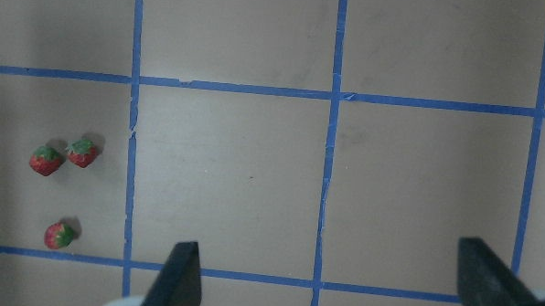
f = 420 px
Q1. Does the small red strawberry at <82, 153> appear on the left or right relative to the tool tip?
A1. Left

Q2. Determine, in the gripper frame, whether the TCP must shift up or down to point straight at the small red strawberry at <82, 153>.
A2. Down

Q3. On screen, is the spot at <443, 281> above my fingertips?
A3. No

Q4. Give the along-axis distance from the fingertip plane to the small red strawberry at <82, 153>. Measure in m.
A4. Around 0.340 metres

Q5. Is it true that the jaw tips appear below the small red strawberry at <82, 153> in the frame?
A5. Yes

